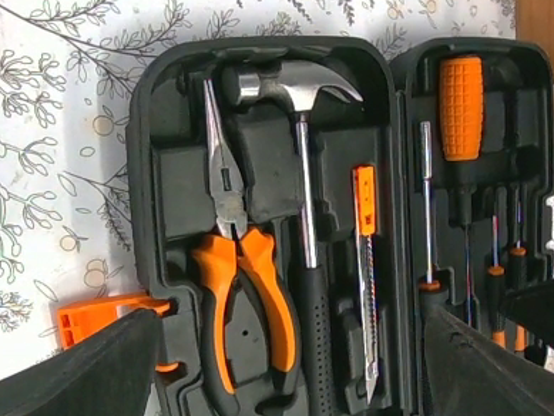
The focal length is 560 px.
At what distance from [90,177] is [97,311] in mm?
60

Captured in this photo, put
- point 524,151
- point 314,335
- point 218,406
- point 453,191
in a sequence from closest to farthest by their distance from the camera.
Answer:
point 218,406 → point 314,335 → point 453,191 → point 524,151

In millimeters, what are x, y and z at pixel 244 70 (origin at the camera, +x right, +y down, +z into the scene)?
(-15, -63, 261)

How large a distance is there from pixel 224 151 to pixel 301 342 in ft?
0.369

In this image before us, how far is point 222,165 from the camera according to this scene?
10.33 inches

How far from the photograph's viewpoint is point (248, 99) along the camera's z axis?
265mm

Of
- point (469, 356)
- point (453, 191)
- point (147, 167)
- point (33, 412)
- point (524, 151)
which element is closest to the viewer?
point (33, 412)

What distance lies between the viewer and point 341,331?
12.14 inches

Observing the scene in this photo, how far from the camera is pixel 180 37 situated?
269 mm

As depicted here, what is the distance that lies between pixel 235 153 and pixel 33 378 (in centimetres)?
18.0

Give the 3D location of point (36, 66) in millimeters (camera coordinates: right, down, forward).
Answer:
(-99, -58, 237)

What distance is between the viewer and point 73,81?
24.5 centimetres

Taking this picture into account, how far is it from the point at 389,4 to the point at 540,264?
0.705 feet

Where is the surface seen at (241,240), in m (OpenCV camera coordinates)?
(-0.017, 0.016, 0.268)

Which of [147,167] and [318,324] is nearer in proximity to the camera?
[147,167]

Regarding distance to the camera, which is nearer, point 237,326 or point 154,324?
point 154,324

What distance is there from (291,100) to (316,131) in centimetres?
2.2

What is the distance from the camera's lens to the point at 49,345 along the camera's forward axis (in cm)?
24.7

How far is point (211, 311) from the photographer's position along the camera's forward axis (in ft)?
0.844

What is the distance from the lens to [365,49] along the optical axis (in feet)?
0.936

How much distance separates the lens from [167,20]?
0.265 m

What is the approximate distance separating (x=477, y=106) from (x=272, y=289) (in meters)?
0.173

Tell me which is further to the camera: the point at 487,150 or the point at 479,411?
the point at 487,150
